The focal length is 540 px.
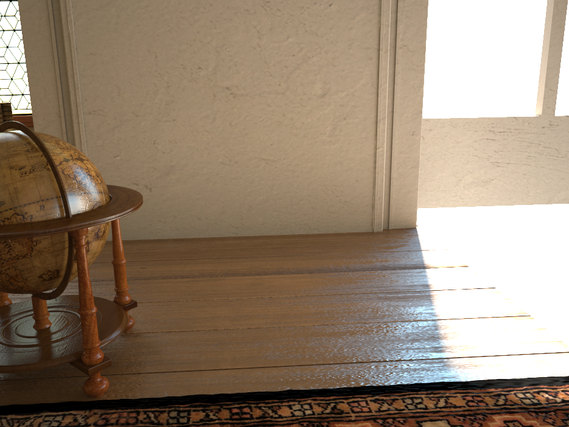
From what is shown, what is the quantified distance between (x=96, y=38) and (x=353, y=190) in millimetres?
3008

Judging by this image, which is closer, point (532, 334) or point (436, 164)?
point (532, 334)

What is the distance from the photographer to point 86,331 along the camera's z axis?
276cm

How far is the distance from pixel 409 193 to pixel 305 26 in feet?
6.87

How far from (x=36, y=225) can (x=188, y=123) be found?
3129mm

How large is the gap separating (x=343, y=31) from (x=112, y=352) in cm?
377

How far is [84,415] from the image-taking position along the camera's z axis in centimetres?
267

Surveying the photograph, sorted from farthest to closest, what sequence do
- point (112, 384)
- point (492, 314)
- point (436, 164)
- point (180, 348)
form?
point (436, 164) > point (492, 314) > point (180, 348) > point (112, 384)

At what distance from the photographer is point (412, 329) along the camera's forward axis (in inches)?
142

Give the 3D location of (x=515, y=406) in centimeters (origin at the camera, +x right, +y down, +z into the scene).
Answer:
(116, 97, 272)

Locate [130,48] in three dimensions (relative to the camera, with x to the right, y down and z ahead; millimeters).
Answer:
(-1508, -1612, 5280)

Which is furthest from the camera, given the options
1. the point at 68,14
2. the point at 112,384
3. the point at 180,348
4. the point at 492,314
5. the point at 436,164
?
the point at 436,164

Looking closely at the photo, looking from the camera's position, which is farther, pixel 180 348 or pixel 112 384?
pixel 180 348

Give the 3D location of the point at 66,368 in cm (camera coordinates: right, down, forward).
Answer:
(-129, 92, 315)

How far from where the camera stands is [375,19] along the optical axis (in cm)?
542

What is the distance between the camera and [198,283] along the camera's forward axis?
4.47 m

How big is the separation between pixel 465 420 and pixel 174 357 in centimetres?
168

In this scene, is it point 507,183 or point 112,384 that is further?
point 507,183

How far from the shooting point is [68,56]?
17.2ft

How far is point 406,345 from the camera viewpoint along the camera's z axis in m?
3.40

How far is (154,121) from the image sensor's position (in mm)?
5462

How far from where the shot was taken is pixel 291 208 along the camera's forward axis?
5.81 metres

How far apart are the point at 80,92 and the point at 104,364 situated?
3.38 m
